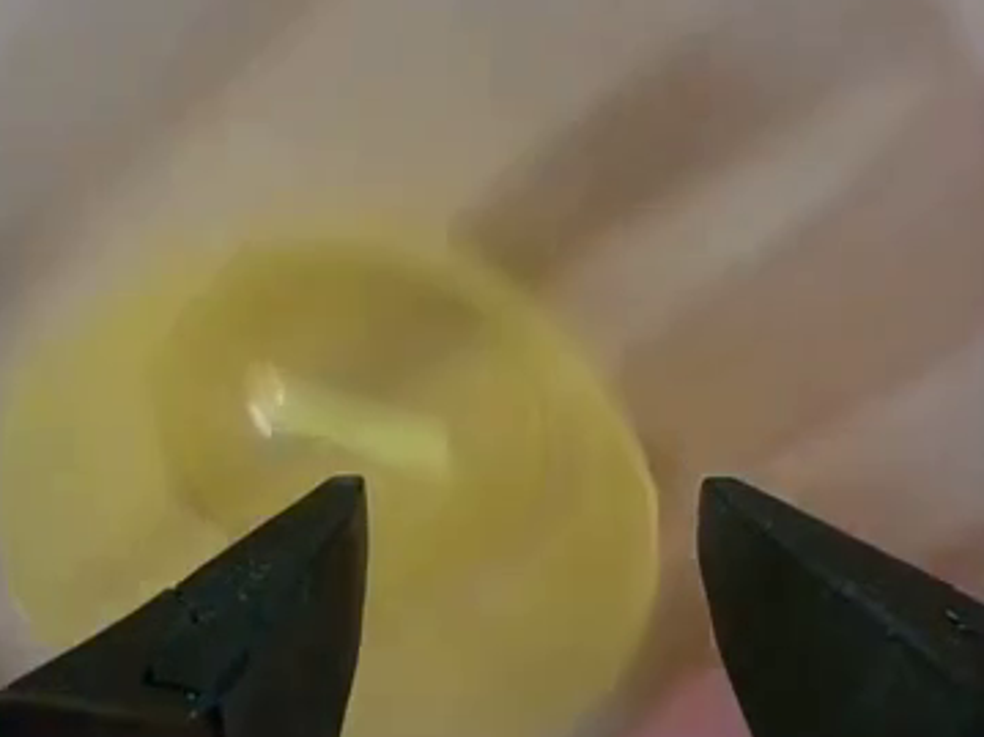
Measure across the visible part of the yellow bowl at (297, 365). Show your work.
Actual span ≈ 15.7 cm
Edges: (33, 347), (643, 627)
Span in the image = sqrt((643 - 33)^2 + (627 - 347)^2) = 671 px
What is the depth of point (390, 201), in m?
0.176
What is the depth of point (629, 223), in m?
0.177
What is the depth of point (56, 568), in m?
0.215
